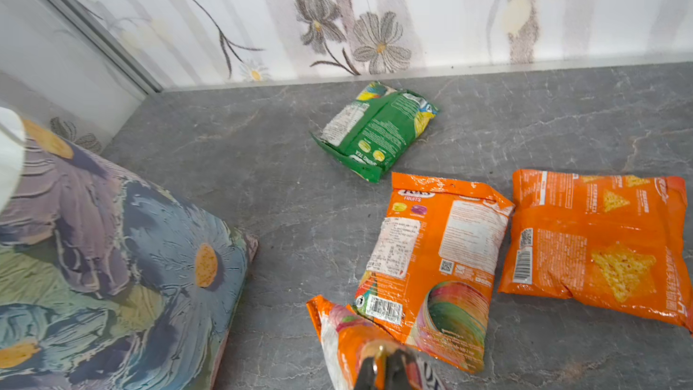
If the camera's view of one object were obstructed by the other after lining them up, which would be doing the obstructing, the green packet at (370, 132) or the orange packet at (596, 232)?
the orange packet

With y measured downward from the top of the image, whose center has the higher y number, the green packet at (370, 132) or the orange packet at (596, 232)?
the orange packet

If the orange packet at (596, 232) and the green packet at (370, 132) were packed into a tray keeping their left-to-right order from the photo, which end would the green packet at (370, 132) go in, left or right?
left

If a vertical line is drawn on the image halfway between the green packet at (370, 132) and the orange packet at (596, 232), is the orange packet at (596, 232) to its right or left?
right

